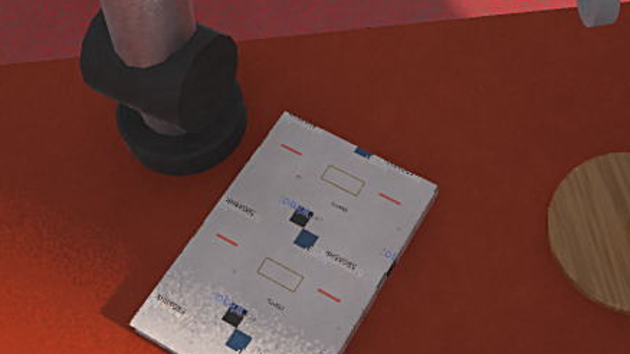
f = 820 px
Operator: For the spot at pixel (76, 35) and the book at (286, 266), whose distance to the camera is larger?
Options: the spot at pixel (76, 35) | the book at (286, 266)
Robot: the spot at pixel (76, 35)
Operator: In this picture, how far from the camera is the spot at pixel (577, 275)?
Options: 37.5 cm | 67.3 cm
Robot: 67.3 cm
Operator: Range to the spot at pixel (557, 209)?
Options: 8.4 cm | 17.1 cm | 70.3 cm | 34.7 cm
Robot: 70.3 cm
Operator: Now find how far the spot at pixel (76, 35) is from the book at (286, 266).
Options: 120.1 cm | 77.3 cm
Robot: 120.1 cm
